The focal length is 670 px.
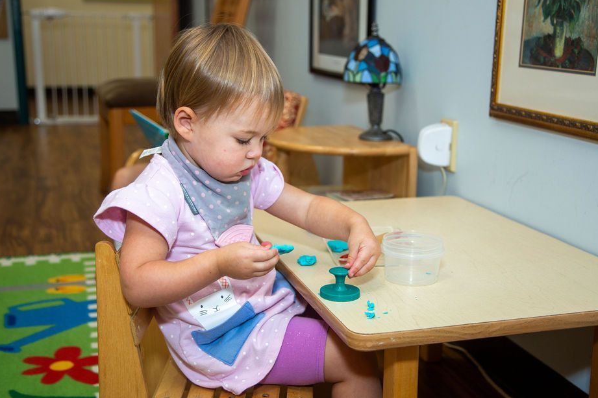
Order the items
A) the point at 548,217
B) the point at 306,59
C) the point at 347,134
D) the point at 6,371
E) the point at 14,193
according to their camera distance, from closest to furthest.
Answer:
1. the point at 548,217
2. the point at 6,371
3. the point at 347,134
4. the point at 306,59
5. the point at 14,193

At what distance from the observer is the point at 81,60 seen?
766 centimetres

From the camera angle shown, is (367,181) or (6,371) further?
(367,181)

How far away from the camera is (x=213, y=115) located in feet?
3.56

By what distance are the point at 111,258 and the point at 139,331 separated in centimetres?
14

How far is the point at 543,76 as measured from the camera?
144 centimetres

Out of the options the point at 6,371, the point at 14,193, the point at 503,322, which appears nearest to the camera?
the point at 503,322

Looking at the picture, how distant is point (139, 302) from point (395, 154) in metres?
1.04

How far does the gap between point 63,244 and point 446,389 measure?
1.84m

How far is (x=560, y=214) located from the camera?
141 cm

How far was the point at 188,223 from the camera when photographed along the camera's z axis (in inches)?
44.3

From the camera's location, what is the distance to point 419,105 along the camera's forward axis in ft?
6.52

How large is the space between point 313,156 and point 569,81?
1.76 meters

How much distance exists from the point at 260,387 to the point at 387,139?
3.48ft

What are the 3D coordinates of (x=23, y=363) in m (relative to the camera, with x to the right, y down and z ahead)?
(-0.74, 0.44, 1.79)

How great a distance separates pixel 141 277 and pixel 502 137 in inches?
38.5

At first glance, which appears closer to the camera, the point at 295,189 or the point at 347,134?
the point at 295,189

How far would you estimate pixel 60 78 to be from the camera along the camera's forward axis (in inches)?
310

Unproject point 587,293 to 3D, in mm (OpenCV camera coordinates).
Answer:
(450, 148, 1042)

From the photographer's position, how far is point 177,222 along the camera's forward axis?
1101mm

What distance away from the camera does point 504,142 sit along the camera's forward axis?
62.6 inches

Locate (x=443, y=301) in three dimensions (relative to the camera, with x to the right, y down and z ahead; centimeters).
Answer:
(22, 15, 100)

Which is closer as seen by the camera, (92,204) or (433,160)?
(433,160)
